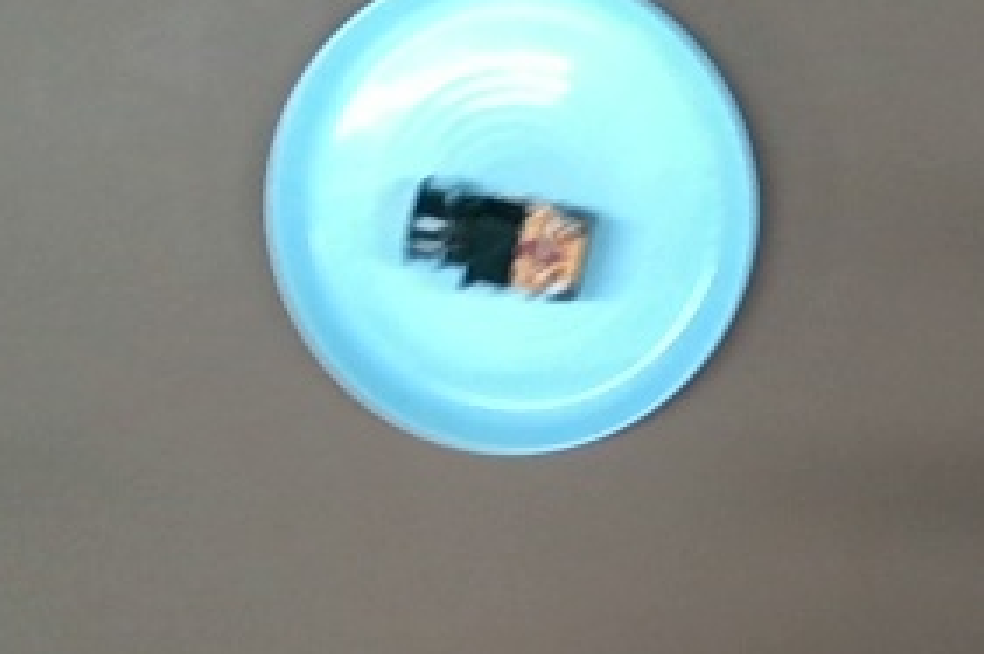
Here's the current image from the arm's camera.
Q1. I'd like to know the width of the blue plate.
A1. 0.185 meters.

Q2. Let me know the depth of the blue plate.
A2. 0.514 meters.

